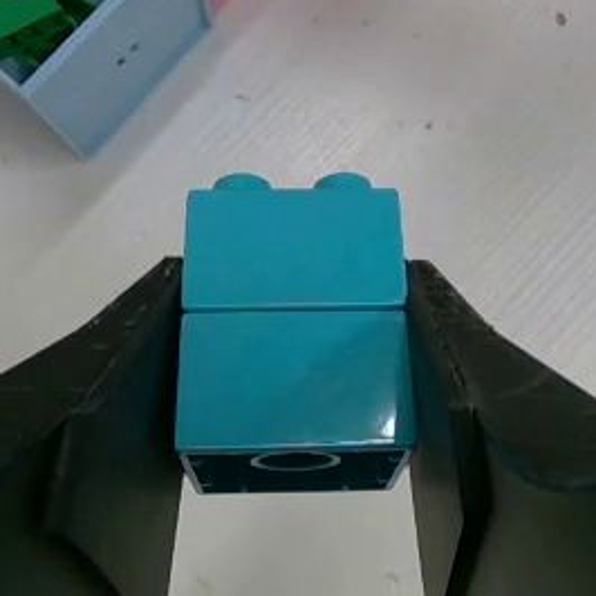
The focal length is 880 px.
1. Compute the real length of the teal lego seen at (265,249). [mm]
31 mm or so.
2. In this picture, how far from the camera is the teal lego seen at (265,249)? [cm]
12.5 cm, roughly.
